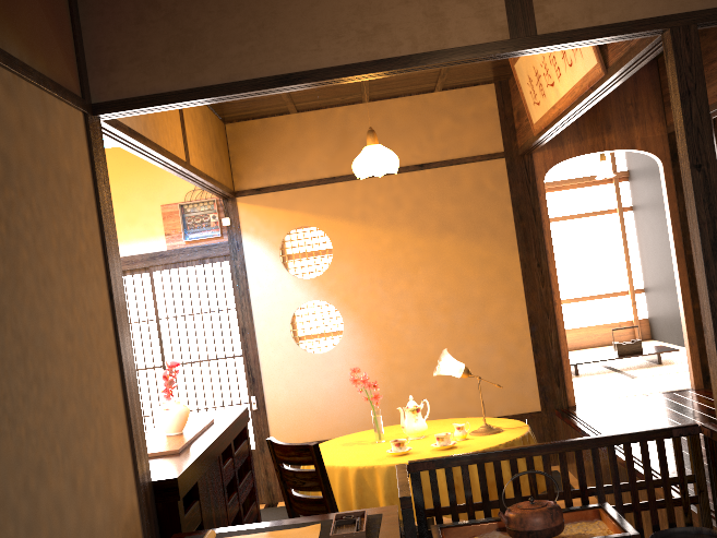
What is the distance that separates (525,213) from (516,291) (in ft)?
2.03

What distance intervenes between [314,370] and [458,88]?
2489 millimetres

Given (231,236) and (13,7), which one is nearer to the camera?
(13,7)

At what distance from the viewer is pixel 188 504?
431 cm

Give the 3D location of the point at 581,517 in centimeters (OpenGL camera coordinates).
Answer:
(79, -88, -345)

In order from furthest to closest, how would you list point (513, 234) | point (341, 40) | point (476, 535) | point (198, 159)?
point (513, 234)
point (198, 159)
point (341, 40)
point (476, 535)

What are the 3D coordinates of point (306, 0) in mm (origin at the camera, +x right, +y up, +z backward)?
(-205, 1044, -3771)

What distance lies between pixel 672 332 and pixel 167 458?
7860mm

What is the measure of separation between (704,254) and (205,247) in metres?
4.68

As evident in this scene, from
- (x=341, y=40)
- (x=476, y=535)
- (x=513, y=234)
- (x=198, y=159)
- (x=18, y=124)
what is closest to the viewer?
(x=18, y=124)

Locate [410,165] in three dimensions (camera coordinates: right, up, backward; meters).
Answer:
(0.41, 0.82, -7.64)

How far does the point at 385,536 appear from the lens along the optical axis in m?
3.30

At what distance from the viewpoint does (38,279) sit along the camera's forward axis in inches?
115

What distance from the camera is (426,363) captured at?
7629mm

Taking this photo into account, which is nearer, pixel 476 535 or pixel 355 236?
pixel 476 535

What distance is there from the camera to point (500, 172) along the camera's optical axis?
7633 mm

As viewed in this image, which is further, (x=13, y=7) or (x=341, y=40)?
(x=341, y=40)

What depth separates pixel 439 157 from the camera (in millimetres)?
7643

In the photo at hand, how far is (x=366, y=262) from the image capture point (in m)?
7.64

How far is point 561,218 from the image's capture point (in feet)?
38.8

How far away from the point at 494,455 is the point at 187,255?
447 cm

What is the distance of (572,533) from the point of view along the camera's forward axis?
334 cm

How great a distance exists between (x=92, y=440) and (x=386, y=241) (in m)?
4.63
